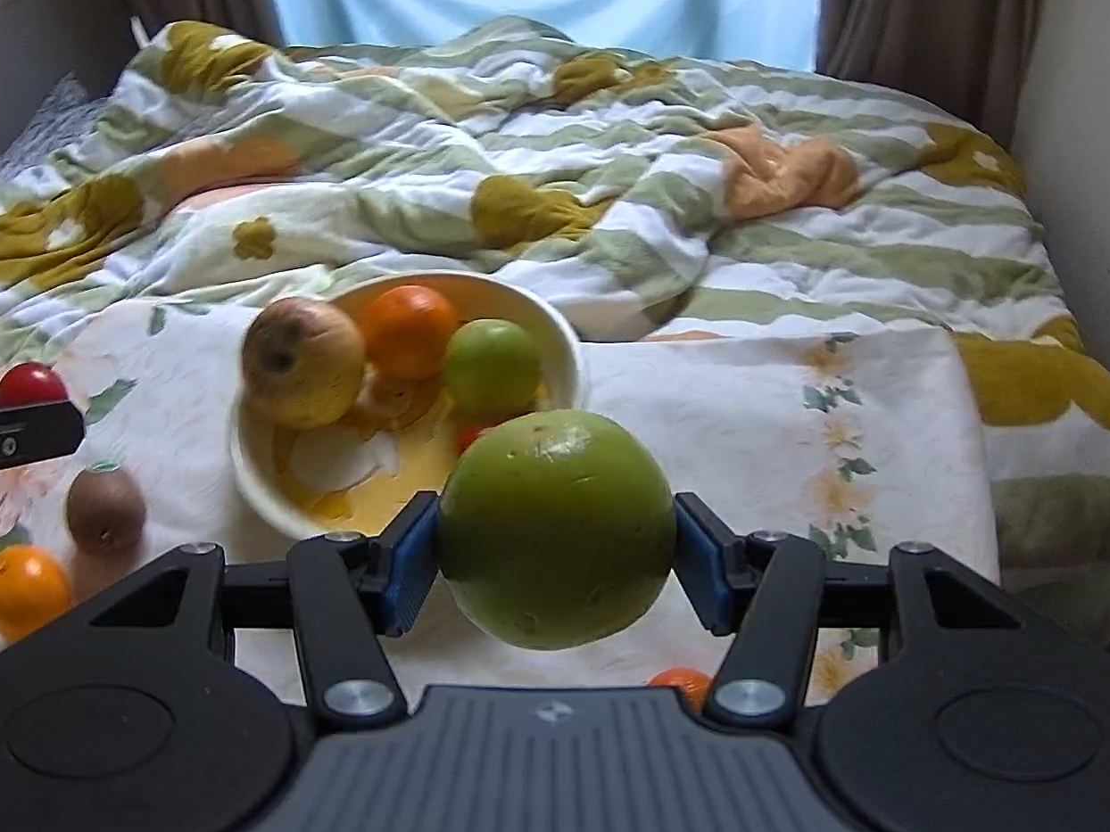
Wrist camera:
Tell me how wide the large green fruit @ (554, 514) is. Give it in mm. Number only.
44
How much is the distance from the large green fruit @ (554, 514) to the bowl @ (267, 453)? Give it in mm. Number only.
276
